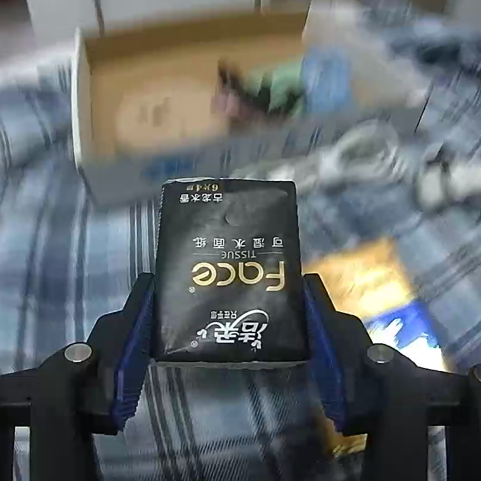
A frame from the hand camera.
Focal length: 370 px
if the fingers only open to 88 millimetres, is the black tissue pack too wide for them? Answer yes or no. no
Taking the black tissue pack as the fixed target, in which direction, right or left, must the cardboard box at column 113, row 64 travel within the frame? right
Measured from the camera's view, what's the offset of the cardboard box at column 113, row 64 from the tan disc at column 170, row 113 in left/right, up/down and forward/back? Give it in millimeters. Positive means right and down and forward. [-69, -66, 78]
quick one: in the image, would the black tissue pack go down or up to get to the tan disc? up
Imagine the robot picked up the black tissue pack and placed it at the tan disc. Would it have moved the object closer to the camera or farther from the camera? farther
